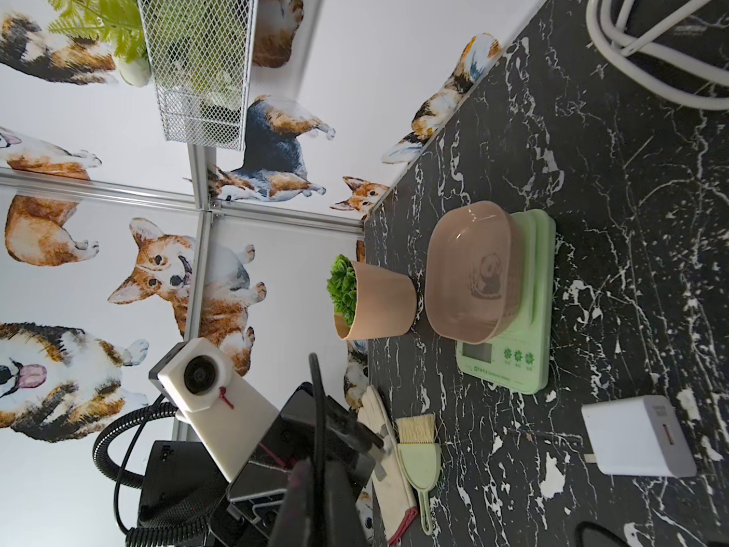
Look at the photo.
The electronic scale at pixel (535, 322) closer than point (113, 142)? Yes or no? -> yes
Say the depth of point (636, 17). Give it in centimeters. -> 34.0cm
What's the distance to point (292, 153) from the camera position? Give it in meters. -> 0.717m
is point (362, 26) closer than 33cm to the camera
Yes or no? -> no
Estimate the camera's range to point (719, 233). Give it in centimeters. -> 27.4cm
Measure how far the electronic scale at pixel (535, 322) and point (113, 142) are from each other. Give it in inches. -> 31.0in
